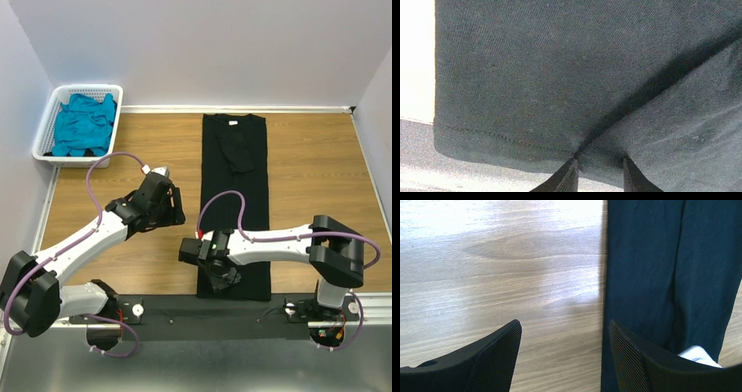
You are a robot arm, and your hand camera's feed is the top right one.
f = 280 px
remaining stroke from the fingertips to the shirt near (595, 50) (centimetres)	1.2
